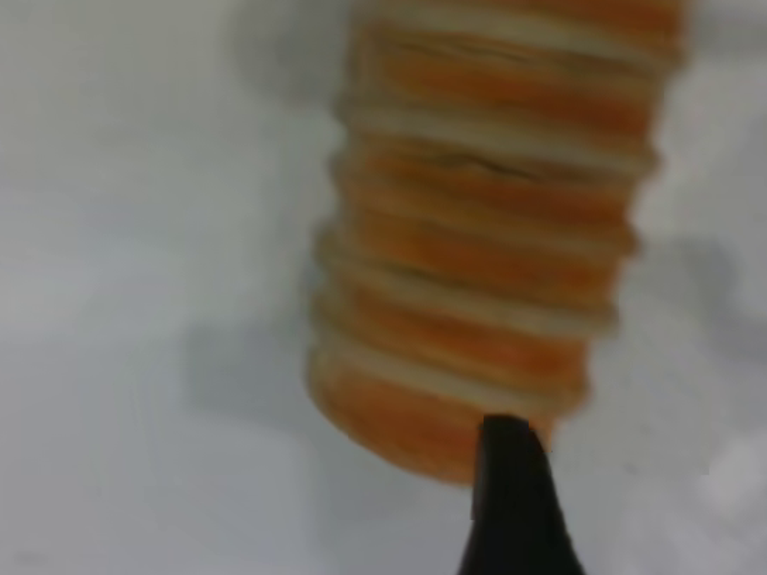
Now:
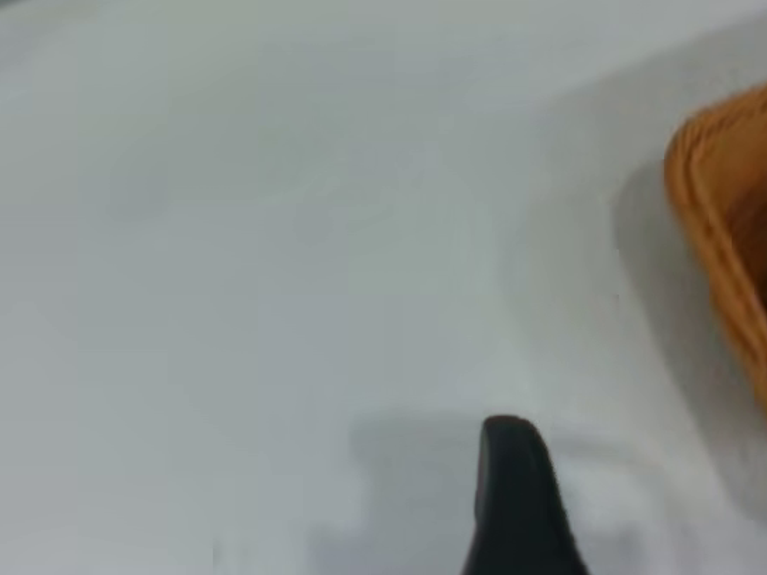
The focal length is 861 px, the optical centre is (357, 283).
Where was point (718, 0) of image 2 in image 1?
out of view
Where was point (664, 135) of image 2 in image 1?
out of view
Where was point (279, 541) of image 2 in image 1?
[126, 462]
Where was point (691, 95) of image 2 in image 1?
out of view
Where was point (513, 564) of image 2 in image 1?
on the gripper
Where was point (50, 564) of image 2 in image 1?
out of view
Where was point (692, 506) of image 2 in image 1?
out of view
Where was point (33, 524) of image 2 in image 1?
out of view
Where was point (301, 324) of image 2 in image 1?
out of view
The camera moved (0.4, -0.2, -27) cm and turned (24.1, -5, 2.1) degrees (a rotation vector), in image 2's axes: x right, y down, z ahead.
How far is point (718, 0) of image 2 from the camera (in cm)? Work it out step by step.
Match in image 1: out of view, so can't triangulate
Depth ≈ 48.2 cm
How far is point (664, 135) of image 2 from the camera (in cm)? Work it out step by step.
Match in image 1: out of view, so can't triangulate
Depth ≈ 47.1 cm
